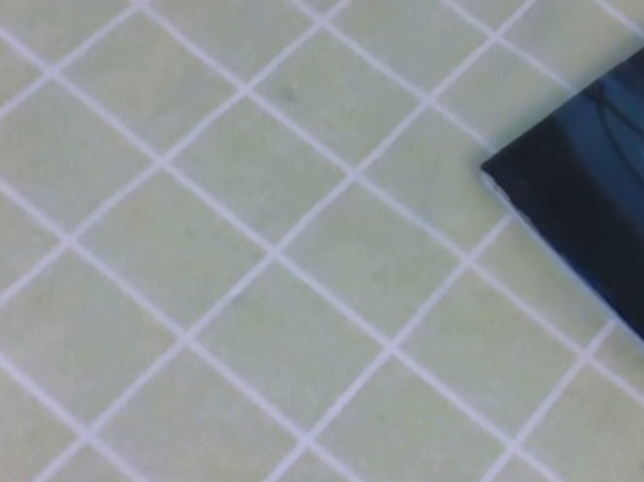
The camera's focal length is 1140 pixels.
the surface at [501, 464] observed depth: 33.7 cm.
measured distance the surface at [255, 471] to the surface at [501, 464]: 7.3 cm.
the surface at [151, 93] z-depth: 38.4 cm.
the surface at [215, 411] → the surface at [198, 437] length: 0.9 cm.
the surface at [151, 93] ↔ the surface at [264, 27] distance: 4.7 cm.
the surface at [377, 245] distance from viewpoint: 36.5 cm.
